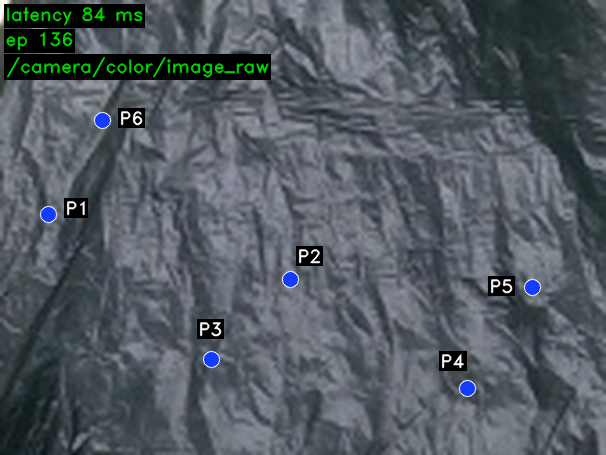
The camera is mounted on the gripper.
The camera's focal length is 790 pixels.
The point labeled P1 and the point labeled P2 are 31 millimetres apart.
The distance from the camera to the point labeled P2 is 94 millimetres.
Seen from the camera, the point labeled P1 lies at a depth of 96 millimetres.
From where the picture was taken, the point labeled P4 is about 89 millimetres away.
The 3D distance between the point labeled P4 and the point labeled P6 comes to 57 millimetres.
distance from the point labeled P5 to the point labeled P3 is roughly 39 millimetres
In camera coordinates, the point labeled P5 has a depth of 95 millimetres.
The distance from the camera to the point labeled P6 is 102 millimetres.
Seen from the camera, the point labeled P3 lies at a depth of 89 millimetres.
